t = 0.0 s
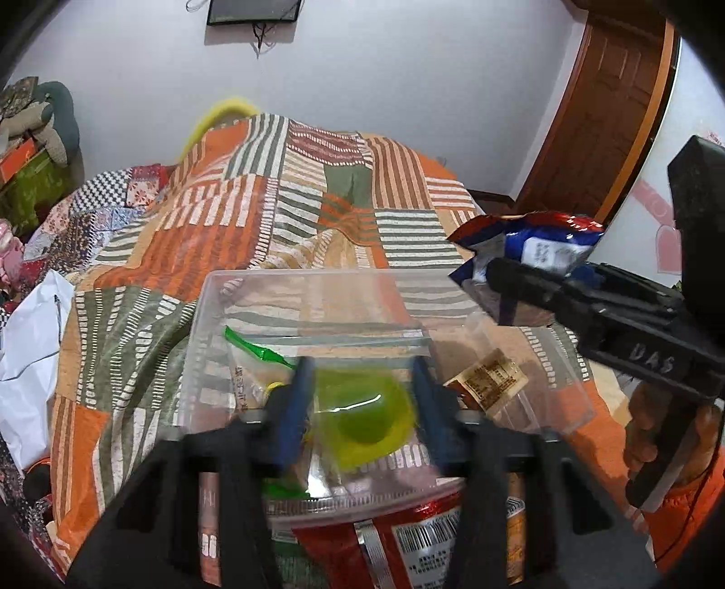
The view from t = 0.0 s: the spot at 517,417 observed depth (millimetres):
206
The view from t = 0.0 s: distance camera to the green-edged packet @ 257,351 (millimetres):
164
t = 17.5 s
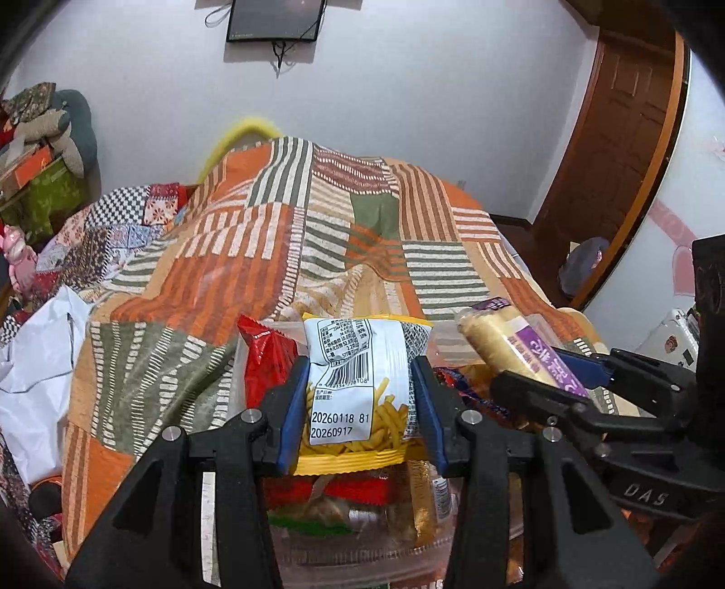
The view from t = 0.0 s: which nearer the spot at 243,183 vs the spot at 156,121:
spot at 243,183
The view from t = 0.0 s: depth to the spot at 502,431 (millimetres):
68
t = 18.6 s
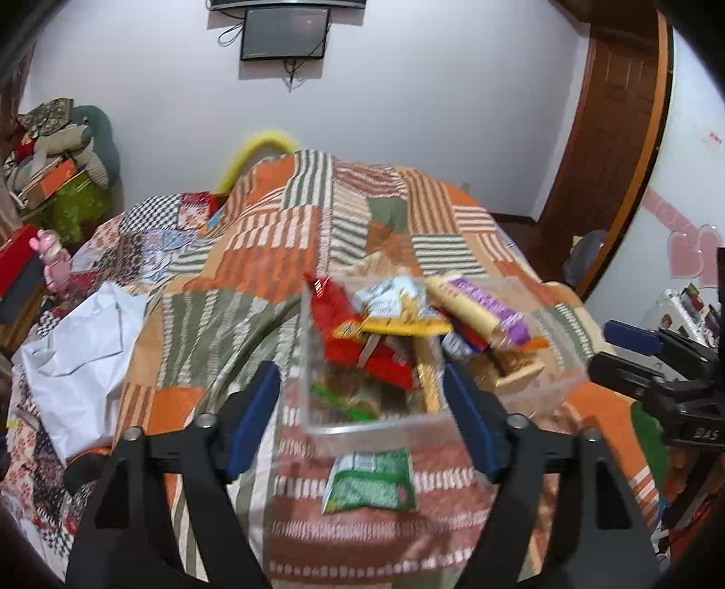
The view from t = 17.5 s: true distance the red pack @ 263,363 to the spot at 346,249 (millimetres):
314
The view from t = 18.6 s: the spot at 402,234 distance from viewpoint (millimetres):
603
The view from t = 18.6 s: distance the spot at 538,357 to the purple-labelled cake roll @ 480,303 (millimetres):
91
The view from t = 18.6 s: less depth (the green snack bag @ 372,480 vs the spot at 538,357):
green snack bag @ 372,480
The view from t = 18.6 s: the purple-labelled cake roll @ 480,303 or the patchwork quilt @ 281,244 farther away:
patchwork quilt
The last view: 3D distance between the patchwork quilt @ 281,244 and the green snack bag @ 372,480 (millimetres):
387
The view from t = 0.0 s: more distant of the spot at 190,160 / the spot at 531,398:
spot at 190,160
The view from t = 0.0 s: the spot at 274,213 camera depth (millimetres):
387
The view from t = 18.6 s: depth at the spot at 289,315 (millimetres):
307
